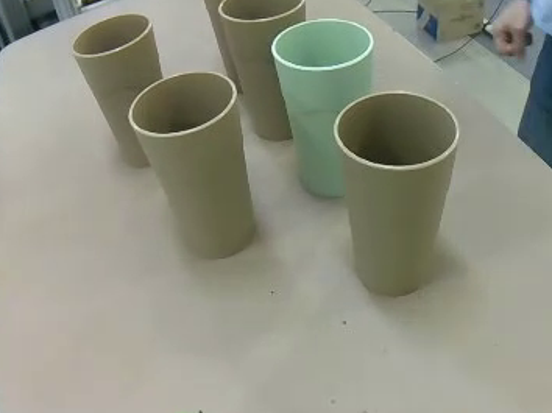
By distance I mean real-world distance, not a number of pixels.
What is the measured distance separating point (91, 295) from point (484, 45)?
2.35 m

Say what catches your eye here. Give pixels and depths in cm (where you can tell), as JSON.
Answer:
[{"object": "mint cup", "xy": [325, 106]}, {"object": "tan cup", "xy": [396, 190], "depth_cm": 36.6}]

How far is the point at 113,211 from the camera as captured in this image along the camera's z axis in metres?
0.60

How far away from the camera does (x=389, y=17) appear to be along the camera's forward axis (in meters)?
2.71

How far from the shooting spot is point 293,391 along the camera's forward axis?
0.42m

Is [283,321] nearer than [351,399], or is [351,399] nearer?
[351,399]

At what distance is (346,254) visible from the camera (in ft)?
1.69

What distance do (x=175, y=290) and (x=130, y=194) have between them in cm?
15.6

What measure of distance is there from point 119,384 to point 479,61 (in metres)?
2.28

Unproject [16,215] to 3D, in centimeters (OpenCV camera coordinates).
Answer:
(-31.3, 0.7, 62.5)

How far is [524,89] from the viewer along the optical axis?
2.14m

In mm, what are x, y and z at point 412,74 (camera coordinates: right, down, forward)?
(176, -176, 705)

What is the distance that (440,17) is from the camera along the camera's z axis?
2.32 m

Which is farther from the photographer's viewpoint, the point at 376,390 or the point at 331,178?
the point at 331,178

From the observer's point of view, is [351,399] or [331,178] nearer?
[351,399]

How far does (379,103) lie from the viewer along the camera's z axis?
415 millimetres

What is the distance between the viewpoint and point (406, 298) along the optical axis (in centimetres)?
47.0

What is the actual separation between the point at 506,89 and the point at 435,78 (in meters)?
1.67
